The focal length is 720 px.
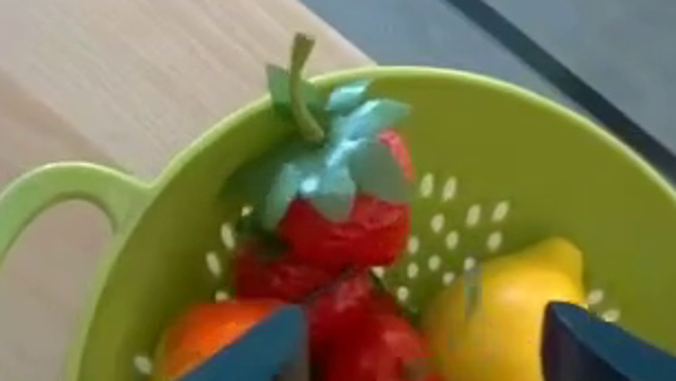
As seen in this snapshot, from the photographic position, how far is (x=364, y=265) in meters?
0.152

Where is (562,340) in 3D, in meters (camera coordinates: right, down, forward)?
(0.030, 0.020, 0.094)

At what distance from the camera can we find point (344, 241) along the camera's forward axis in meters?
0.144

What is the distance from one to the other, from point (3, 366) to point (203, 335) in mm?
67

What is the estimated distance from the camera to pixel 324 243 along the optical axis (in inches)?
5.67

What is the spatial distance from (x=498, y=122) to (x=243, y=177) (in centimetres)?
6.5

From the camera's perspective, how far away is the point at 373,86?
158 mm

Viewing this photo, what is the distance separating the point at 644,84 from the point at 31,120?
180.7 centimetres

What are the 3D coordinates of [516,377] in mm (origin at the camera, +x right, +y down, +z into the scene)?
(41, 43, 163)

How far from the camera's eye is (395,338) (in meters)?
0.159

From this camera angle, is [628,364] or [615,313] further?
[615,313]

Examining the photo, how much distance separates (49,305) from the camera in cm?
18.7

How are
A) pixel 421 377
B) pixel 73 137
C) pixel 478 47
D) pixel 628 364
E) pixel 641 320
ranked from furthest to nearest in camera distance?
pixel 478 47
pixel 73 137
pixel 641 320
pixel 421 377
pixel 628 364

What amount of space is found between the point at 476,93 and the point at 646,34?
6.247ft

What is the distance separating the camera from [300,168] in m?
0.141

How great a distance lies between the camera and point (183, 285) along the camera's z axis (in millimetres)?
150

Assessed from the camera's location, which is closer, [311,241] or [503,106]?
[311,241]
